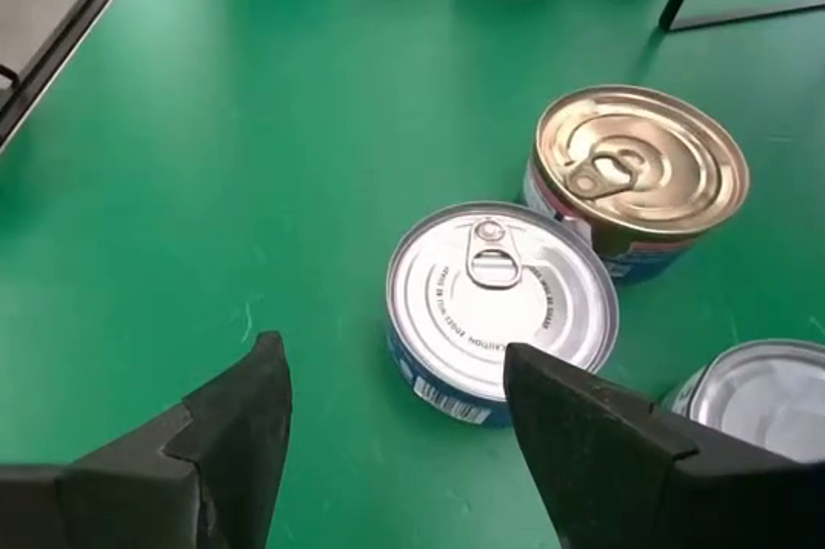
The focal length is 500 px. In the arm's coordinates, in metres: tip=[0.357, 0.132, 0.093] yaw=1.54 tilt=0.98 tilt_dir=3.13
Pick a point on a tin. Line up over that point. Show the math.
Tin: pixel (637, 169)
Where the gripper would land: (389, 469)
Error right in the image ≈ 0.107 m
Error up in the image ≈ 0.108 m
Image right, in the arm's axes = (cos(yaw), sin(yaw)) = (cos(1.54), sin(1.54)) = (0.031, 1.000)
Image up, in the arm's axes = (-sin(yaw), cos(yaw)) = (-1.000, 0.031)
Move = error right × image right + error up × image up = 0.107 × (0.031, 1.000) + 0.108 × (-1.000, 0.031) = (-0.105, 0.110) m
New position = tip + move = (0.357, 0.132) + (-0.105, 0.110) = (0.252, 0.242) m
Length of the move = √((-0.105)² + 0.110²) = 0.152 m
Lined up already (within 0.02 m)? 0.152 ≥ 0.02, so no
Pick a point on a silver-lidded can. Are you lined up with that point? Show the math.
Silver-lidded can: pixel (497, 279)
Where the gripper would land: (389, 469)
Error right in the image ≈ 0.043 m
Error up in the image ≈ 0.063 m
Image right, in the arm's axes = (cos(yaw), sin(yaw)) = (cos(1.54), sin(1.54)) = (0.031, 1.000)
Image up, in the arm's axes = (-sin(yaw), cos(yaw)) = (-1.000, 0.031)
Move = error right × image right + error up × image up = 0.043 × (0.031, 1.000) + 0.063 × (-1.000, 0.031) = (-0.062, 0.045) m
New position = tip + move = (0.357, 0.132) + (-0.062, 0.045) = (0.295, 0.177) m
Length of the move = √((-0.062)² + 0.045²) = 0.077 m
Lined up (within 0.02 m)? 0.077 ≥ 0.02, so no
